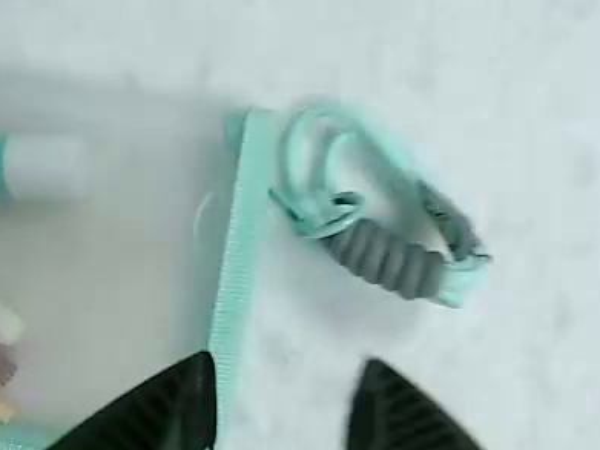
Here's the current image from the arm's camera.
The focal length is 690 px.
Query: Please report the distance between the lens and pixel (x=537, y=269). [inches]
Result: 9.9 inches or so.
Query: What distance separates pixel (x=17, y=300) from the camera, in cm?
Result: 23.9 centimeters or so.
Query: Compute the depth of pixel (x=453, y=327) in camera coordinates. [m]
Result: 0.251 meters or so.
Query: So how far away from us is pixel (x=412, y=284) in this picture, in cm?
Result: I'd say 22.4 centimeters.
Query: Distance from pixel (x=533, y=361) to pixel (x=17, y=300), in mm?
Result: I get 185 millimeters.
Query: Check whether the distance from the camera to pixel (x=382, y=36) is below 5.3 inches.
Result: no
